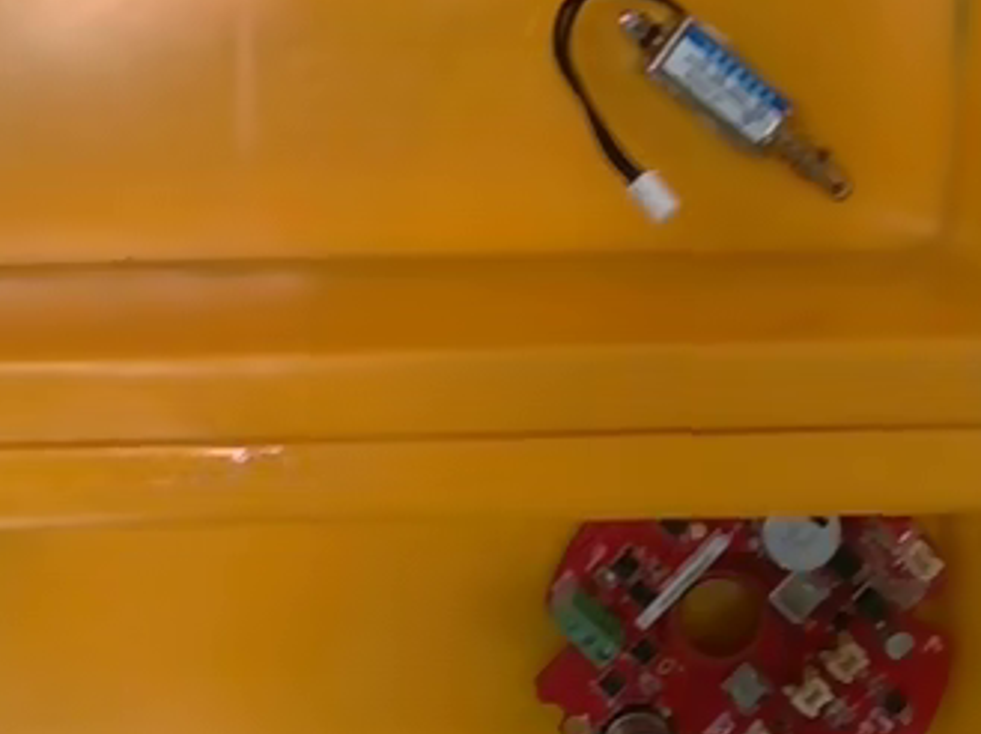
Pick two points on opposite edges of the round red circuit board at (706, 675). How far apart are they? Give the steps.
Real span ≈ 9.2 cm
Opposite edges: (541, 675), (946, 675)
Span in pixels = 946 − 541 = 405 px
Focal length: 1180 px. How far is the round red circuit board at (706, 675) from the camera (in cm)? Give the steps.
Depth = focal length × real span / span in pixels = 1180 × 9.2 / 405 = 26.8 cm
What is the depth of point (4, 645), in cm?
27.3
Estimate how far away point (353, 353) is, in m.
0.20
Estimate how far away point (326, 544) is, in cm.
27.0
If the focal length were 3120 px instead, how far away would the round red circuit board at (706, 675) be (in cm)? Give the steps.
Depth = focal length × real span / span in pixels = 3120 × 9.2 / 405 = 70.9 cm
